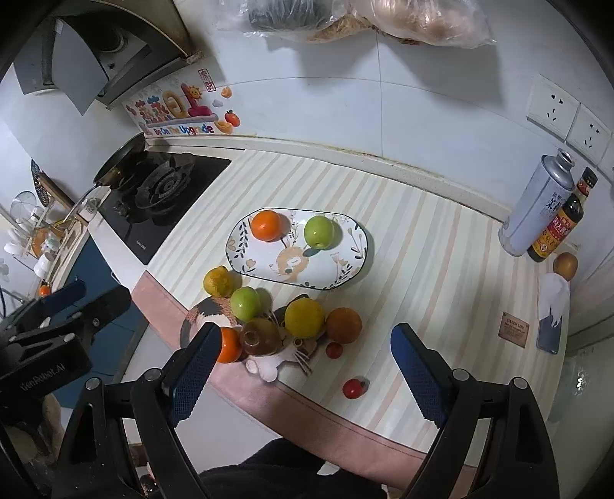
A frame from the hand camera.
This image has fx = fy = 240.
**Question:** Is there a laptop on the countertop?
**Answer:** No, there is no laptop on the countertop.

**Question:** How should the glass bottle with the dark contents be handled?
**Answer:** Grip it gently and keep it upright.

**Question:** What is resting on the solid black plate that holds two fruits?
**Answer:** The plate is white with a printed pattern, not black; it holds an orange fruit and a green fruit.

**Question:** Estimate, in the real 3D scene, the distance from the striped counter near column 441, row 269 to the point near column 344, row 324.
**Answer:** I get 21.4 cm.

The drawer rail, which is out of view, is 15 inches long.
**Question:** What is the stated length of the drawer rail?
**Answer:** 15 inches

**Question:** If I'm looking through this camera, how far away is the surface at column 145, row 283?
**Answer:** I'd estimate 51.5 cm.

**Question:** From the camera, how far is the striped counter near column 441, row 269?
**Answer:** Around 38.3 cm.

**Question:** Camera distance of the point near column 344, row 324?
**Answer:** Roughly 33.1 cm from the viewpoint.

